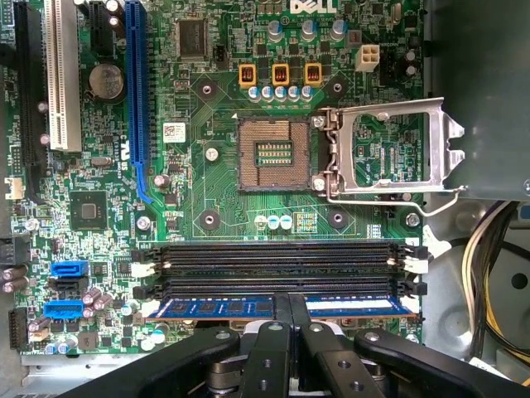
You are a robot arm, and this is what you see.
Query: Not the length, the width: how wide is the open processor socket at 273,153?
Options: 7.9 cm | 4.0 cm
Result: 4.0 cm
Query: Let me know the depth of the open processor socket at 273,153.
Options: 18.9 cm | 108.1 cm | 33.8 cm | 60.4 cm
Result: 18.9 cm
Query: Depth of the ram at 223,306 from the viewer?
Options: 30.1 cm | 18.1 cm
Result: 18.1 cm
